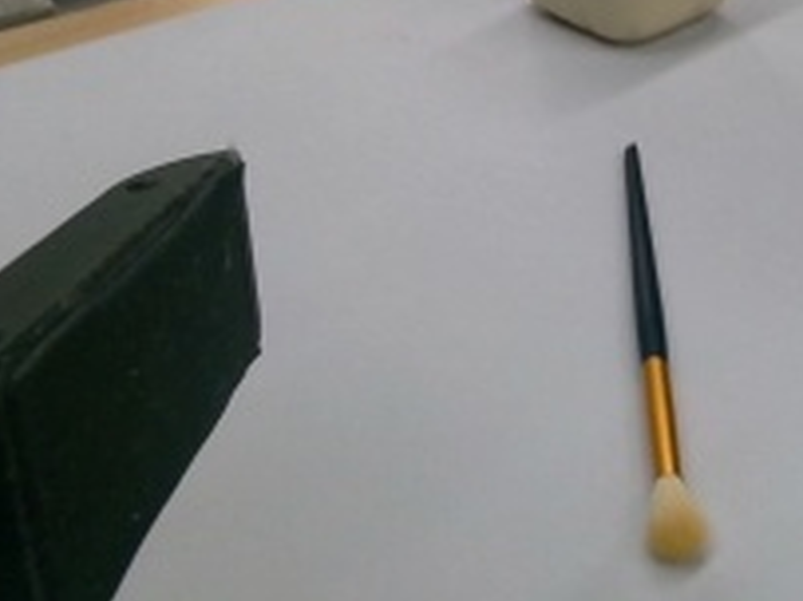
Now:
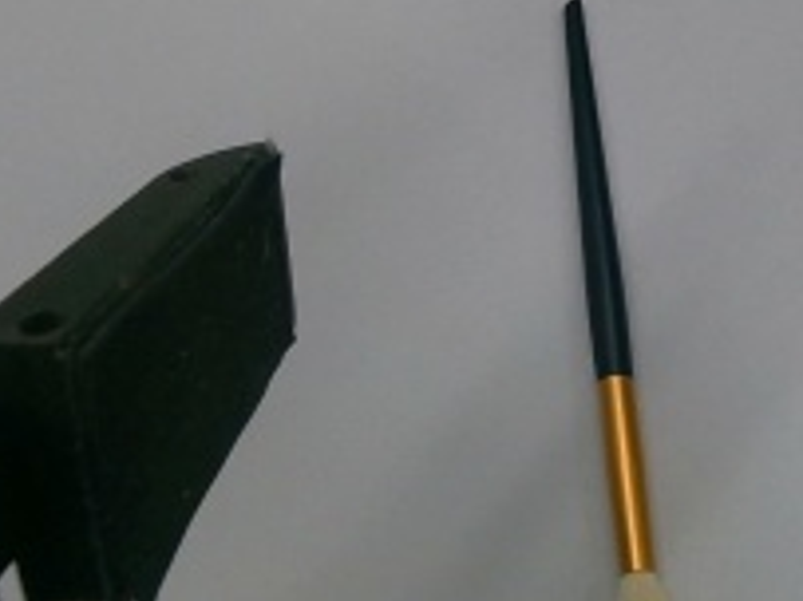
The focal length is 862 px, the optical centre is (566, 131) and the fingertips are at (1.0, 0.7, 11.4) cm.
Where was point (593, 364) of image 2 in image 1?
[636, 358]
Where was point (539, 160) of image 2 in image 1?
[600, 238]
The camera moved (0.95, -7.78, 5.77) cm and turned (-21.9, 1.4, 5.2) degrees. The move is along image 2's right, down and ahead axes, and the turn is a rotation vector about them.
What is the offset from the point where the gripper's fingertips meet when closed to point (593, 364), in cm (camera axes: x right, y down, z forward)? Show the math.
Match in image 1: (636, 358)
Lens distortion: small
Without the rotation = (636, 358) rotated by (21.9, -1.4, -5.2) degrees = (618, 17)
Shift in y = 17 − 364 = -347 px
Pixels from centre = 17 − 131 = -114 px
Depth = (focal length × move down − pixels from centre × move ahead) ÷ shift = (862 × (-7.78) − (-114) × 5.77) ÷ (-347) = (-6706.36 − (-657.78)) ÷ (-347) = -6048.58 ÷ (-347) = 17.4 cm
Right of the camera = (x − centre x) × depth ÷ focal length = (593 − 566) × 17.4 ÷ 862 = 0.5 cm
Down from the camera = (y − centre y) × depth ÷ focal length = (364 − 131) × 17.4 ÷ 862 = 4.7 cm
From the fingertips = (right, down, depth) − fingertips = (0.5, 4.7, 17.4) − (1.0, 0.7, 11.4) = (-0.5, 4.0, 6.0) cm
Between the fingers? no
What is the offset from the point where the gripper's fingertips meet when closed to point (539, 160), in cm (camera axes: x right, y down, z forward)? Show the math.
Match in image 1: (600, 238)
Lens distortion: small
Without the rotation = (600, 238) rotated by (21.9, -1.4, -5.2) degrees = (574, -99)
Shift in y = -99 − 160 = -259 px
Pixels from centre = -99 − 131 = -230 px
Depth = (focal length × move down − pixels from centre × move ahead) ÷ shift = (862 × (-7.78) − (-230) × 5.77) ÷ (-259) = (-6706.36 − (-1327.1)) ÷ (-259) = -5379.26 ÷ (-259) = 20.8 cm
Right of the camera = (x − centre x) × depth ÷ focal length = (539 − 566) × 20.8 ÷ 862 = -0.7 cm
Down from the camera = (y − centre y) × depth ÷ focal length = (160 − 131) × 20.8 ÷ 862 = 0.7 cm
From the fingertips = (right, down, depth) − fingertips = (-0.7, 0.7, 20.8) − (1.0, 0.7, 11.4) = (-1.7, 0.0, 9.4) cm
Between the fingers? no
